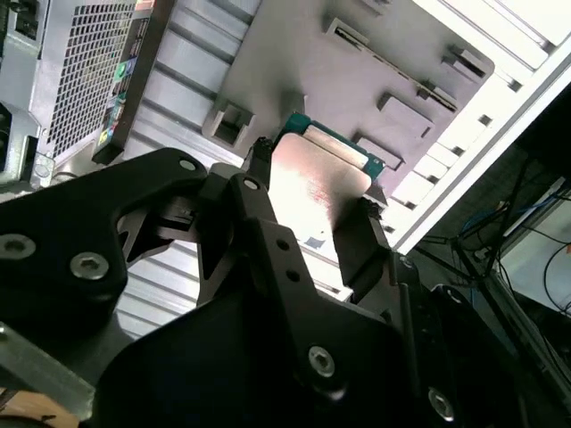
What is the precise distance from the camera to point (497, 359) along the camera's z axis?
0.09 m

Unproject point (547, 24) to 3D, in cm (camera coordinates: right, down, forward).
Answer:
(23.8, -17.0, 31.6)

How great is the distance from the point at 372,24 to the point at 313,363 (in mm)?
327

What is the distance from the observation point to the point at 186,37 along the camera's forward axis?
1.081ft

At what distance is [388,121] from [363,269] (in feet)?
0.87

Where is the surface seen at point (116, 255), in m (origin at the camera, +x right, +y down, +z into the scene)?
(-0.032, 0.008, 0.068)

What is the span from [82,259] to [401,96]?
344 millimetres

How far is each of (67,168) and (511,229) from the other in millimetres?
1279

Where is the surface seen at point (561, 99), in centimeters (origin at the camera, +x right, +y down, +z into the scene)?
(90.5, -36.8, 114.1)

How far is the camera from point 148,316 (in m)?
0.53

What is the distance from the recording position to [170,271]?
0.48 metres

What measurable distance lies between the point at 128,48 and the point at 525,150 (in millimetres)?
1344

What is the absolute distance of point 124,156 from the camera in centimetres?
39.4

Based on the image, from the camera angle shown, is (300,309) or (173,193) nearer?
(300,309)

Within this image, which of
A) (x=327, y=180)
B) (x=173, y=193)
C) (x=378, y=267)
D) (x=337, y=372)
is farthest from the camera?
(x=327, y=180)

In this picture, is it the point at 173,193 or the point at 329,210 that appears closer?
the point at 173,193

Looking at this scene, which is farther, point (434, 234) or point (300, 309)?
point (434, 234)

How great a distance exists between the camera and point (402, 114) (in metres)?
0.34

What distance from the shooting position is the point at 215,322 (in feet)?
0.22

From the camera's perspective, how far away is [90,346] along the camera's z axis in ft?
0.20

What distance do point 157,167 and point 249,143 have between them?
0.29 metres

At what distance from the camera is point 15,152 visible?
0.739 ft

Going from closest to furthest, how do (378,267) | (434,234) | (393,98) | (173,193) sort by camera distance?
(173,193)
(378,267)
(393,98)
(434,234)
